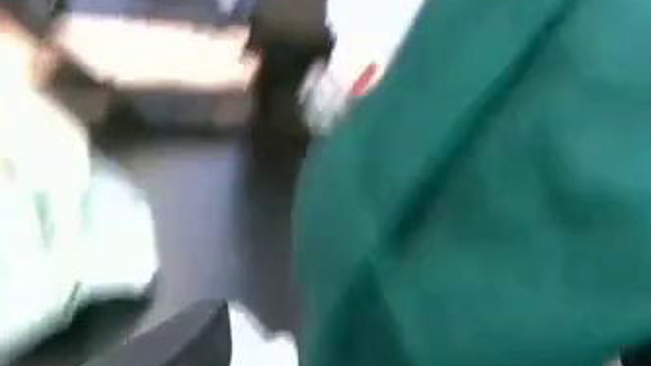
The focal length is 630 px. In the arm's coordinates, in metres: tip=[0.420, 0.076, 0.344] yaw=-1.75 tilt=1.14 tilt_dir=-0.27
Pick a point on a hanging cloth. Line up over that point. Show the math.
Hanging cloth: at (599, 170)
Where the gripper would land: (444, 336)
Offset right in the image ≈ 0.018 m
Offset up in the image ≈ 0.013 m
Image right, in the arm's axes = (cos(yaw), sin(yaw)) = (cos(-1.75), sin(-1.75)) = (-0.178, -0.984)
Image up, in the arm's axes = (-sin(yaw), cos(yaw)) = (0.984, -0.178)
Move = offset right · image right + offset up · image up = 0.018 · (-0.178, -0.984) + 0.013 · (0.984, -0.178) = (0.010, -0.020) m
New position = tip + move = (0.420, 0.076) + (0.010, -0.020) = (0.430, 0.056) m
Length of the move = √(0.010² + (-0.020)²) = 0.022 m
Already lined up (within 0.02 m)? 0.022 ≥ 0.02, so no
